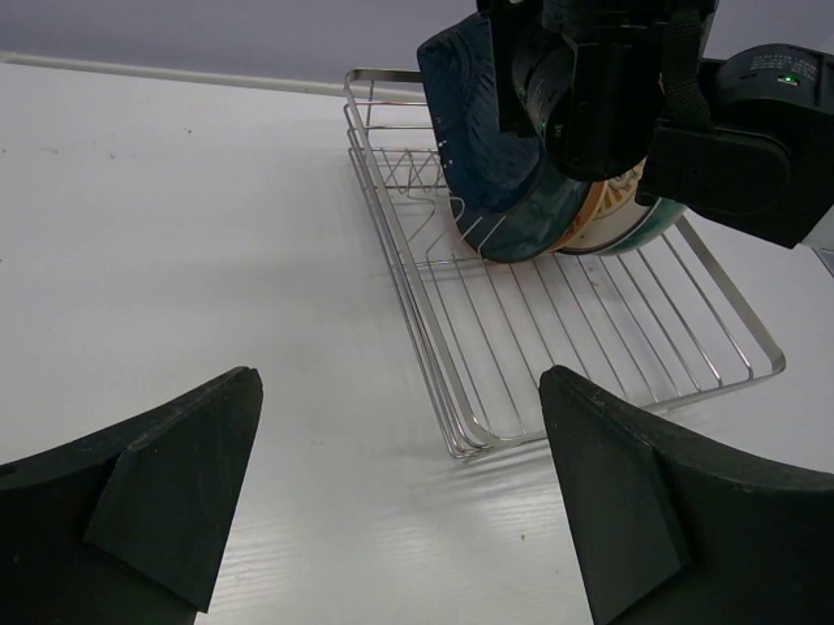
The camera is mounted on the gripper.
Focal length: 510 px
### Checking alignment with the beige plate seen at (620, 214): does the arm go left or right?
right

